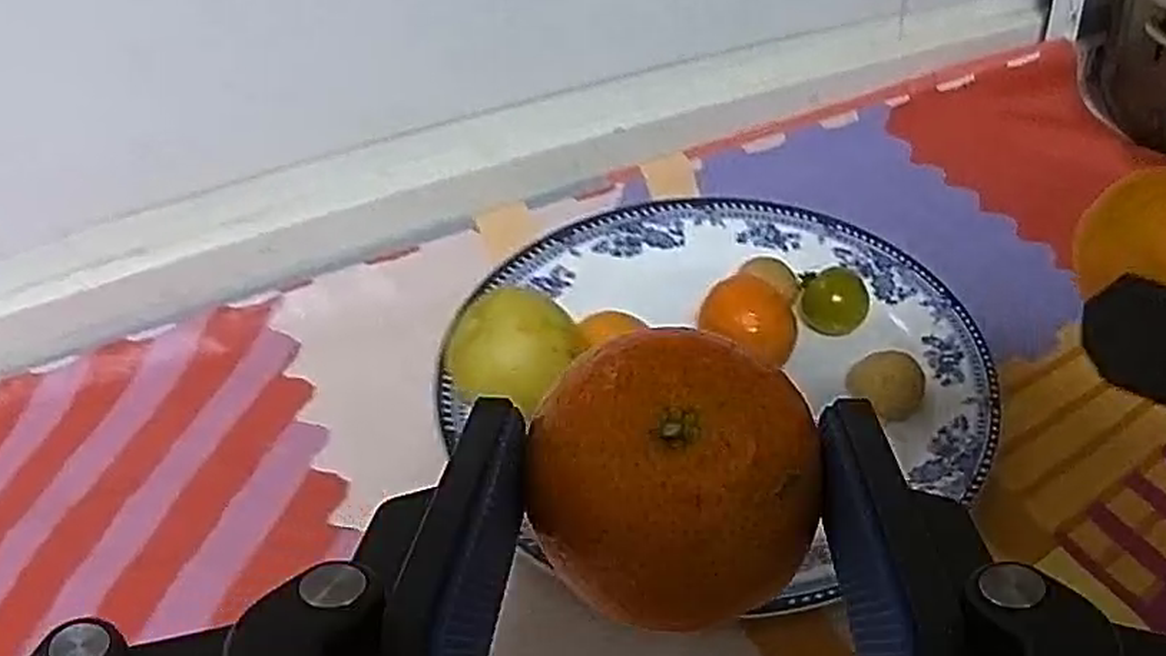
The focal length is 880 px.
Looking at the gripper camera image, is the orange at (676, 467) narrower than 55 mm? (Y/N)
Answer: Y
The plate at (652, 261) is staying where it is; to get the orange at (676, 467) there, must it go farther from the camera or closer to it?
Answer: farther
